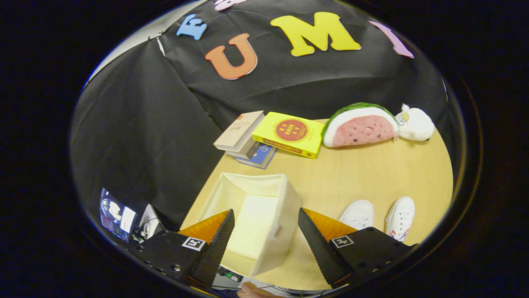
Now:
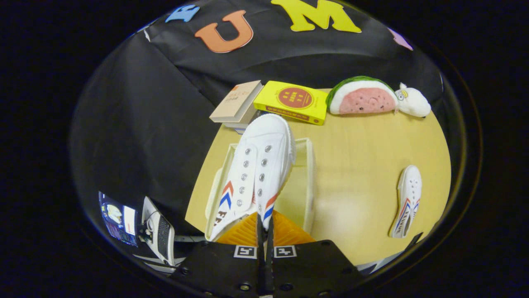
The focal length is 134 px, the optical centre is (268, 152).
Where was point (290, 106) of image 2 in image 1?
[285, 139]
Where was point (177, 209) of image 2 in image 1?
[176, 221]
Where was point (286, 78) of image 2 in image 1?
[287, 108]
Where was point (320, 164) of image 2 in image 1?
[306, 198]
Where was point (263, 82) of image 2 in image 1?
[264, 113]
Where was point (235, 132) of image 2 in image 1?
[235, 160]
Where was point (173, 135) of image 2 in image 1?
[182, 154]
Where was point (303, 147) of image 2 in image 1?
[277, 184]
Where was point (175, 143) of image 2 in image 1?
[182, 162]
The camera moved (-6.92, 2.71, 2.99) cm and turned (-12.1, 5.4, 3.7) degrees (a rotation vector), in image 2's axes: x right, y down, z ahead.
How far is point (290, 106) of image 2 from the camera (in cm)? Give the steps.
Match in image 1: (285, 139)
Lens distortion: too large to triangulate
Depth by eye ≈ 43.4 cm
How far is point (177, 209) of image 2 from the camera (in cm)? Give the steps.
Match in image 1: (176, 221)
Lens distortion: too large to triangulate
Depth by eye ≈ 74.8 cm
